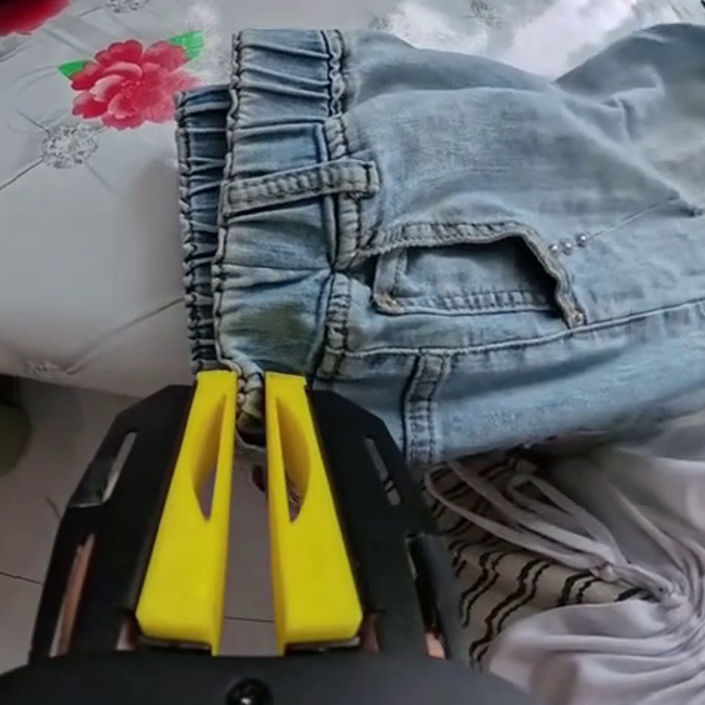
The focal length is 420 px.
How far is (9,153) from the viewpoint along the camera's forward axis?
0.551ft

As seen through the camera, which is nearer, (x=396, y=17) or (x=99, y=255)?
(x=99, y=255)

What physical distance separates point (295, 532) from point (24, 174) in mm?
235

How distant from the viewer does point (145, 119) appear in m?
0.196

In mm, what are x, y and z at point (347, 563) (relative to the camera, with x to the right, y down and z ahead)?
(0, 38, 71)

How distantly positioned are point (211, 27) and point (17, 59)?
0.437ft

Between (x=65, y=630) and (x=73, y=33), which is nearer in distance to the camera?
(x=65, y=630)

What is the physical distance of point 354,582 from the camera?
6.8 centimetres

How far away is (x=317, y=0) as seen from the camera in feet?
0.797

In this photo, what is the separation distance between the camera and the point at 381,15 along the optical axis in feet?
0.844

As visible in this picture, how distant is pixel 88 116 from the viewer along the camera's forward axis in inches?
7.29

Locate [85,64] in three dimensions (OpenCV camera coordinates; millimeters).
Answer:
(-155, -187, 188)

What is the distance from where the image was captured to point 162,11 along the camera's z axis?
208 mm

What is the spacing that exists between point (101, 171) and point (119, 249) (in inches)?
1.92

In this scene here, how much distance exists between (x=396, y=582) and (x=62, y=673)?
5.6 cm

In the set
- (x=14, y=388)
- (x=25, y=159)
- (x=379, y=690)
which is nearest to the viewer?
(x=379, y=690)

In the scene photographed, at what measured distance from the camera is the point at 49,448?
2.752ft

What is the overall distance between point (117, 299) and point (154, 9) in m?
0.211

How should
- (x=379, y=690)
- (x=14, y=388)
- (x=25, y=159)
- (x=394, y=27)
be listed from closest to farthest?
(x=379, y=690)
(x=25, y=159)
(x=394, y=27)
(x=14, y=388)

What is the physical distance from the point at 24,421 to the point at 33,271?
2.989ft

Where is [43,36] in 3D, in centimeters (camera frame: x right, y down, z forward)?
(-19.1, -22.2, 18.0)

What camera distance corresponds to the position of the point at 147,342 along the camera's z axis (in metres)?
0.193

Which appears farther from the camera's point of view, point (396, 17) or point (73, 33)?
point (396, 17)
